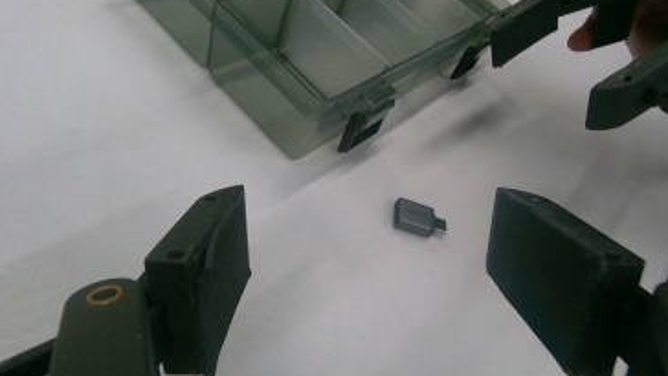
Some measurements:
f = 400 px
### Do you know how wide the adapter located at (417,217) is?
15mm

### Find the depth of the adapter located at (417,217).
188mm

